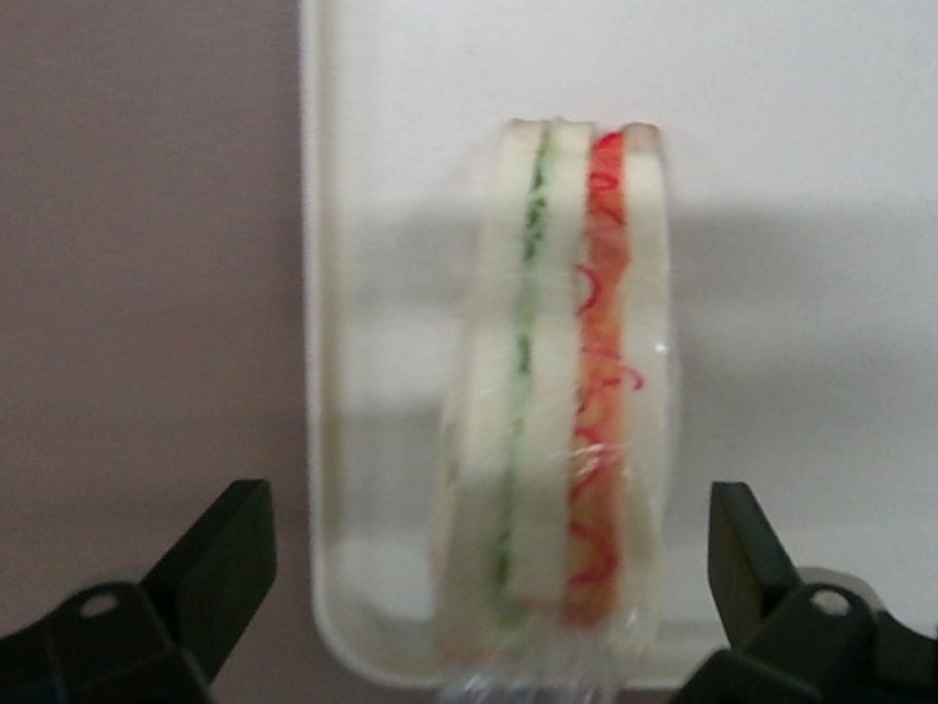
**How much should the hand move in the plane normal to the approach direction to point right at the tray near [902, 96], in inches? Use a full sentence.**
To line the gripper up with the tray near [902, 96] in its own frame, it should move 4.9 inches to the right and 3.5 inches up.

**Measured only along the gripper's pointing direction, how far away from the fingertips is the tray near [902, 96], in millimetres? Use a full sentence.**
Measured along the approach axis, the fingertips are short of the tray near [902, 96] by 89 millimetres.

